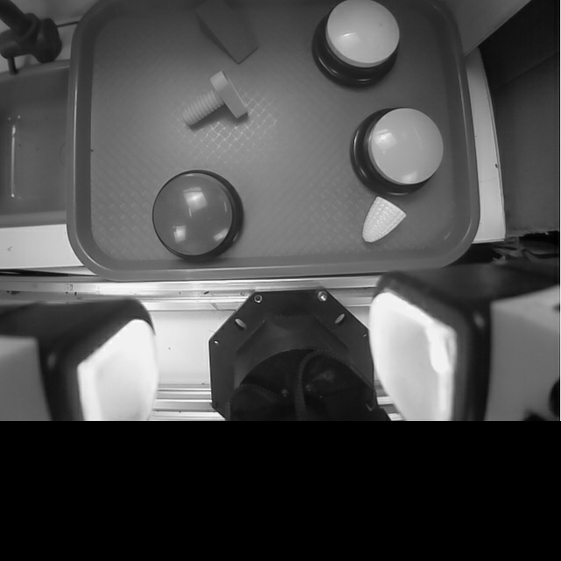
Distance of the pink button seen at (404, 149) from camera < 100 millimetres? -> No
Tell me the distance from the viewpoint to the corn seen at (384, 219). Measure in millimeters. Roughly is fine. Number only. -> 270
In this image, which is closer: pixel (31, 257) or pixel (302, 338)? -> pixel (302, 338)
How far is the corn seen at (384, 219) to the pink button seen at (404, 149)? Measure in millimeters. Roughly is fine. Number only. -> 67
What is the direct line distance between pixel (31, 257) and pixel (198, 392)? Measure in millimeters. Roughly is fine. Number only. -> 220
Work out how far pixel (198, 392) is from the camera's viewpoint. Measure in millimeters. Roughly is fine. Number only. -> 280
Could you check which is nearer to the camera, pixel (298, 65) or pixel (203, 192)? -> pixel (203, 192)
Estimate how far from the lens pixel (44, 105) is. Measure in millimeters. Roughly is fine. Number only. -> 291
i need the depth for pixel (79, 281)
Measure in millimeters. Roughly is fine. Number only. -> 284
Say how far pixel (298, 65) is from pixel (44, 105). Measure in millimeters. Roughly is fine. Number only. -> 274
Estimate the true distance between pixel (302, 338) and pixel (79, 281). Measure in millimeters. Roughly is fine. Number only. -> 230
